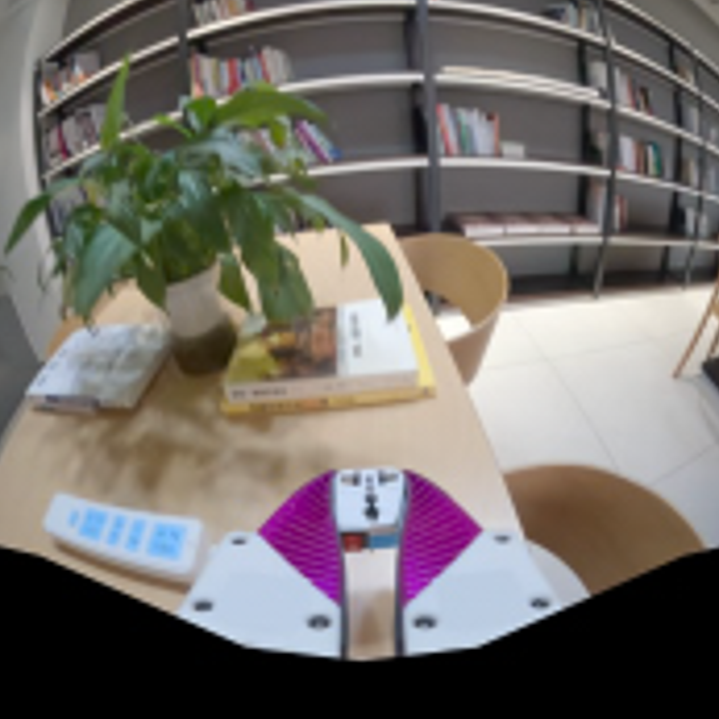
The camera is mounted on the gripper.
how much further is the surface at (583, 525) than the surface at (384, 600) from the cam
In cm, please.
Looks like 9.0 centimeters.
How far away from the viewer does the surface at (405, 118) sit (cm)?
It's 158.7 centimeters away.
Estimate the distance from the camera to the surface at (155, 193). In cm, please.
Roughly 29.0 centimeters.
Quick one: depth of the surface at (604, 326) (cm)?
Close to 167.8 centimeters.
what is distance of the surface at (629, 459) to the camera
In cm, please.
It's about 102.4 centimeters away.
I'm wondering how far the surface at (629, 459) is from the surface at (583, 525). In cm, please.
~105.3 centimeters
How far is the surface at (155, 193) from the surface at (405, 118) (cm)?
Looks like 175.2 centimeters.
